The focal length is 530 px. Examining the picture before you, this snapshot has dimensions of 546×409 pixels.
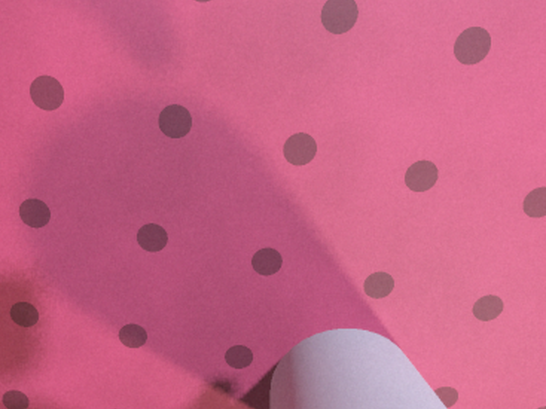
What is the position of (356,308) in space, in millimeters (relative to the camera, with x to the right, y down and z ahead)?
(29, 36, 190)

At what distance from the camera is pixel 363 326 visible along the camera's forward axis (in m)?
0.19

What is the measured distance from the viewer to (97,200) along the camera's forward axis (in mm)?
167

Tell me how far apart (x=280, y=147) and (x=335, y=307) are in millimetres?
60

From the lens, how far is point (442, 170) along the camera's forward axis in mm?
176

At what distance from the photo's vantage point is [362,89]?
0.17 meters

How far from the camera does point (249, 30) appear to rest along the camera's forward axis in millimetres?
156

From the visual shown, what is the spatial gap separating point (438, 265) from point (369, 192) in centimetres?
3.6

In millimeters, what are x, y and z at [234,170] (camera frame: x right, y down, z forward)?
(-12, -11, 169)

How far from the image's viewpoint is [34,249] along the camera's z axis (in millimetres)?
170

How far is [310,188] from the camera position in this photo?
0.569 ft

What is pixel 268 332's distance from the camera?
0.19 meters

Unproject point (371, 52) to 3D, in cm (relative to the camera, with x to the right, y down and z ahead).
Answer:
(2.8, -4.3, 16.2)

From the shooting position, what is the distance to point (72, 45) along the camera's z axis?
0.15 meters
